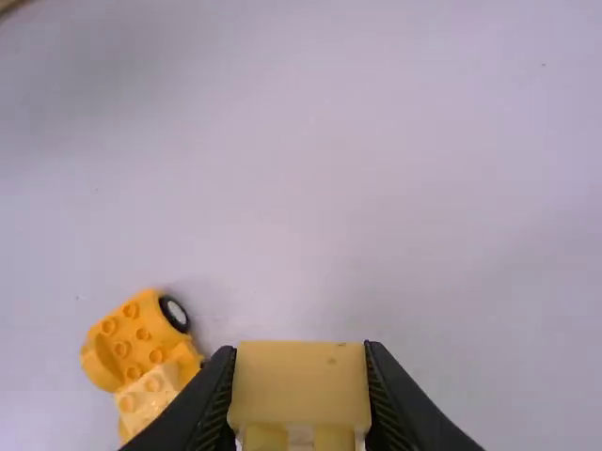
Depth of the yellow block at <300, 390> from the viewer? Report lengths in cm. -> 8.4
Checking: how far is the spot at pixel <132, 194> from my camera right now? Report lengths in cm. -> 26.1
Please give distance of the spot at pixel <276, 45> from the yellow block at <300, 390>. Report lengths in cm. -> 25.7
What's the depth of the spot at pixel <327, 349> in this frame? Report lengths in cm. -> 9.0
